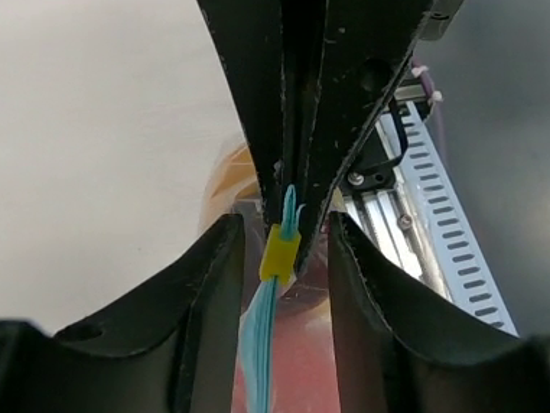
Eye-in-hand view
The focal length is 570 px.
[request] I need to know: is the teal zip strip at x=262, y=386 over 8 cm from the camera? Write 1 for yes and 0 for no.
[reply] 1
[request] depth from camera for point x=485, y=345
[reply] Estimated at 4.0 cm.
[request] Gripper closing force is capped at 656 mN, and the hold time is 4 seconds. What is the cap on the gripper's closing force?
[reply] 656 mN
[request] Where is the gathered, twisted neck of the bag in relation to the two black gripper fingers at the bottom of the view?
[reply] It is between the two black gripper fingers.
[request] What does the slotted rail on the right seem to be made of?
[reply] Metal
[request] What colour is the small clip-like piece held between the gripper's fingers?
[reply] Yellow
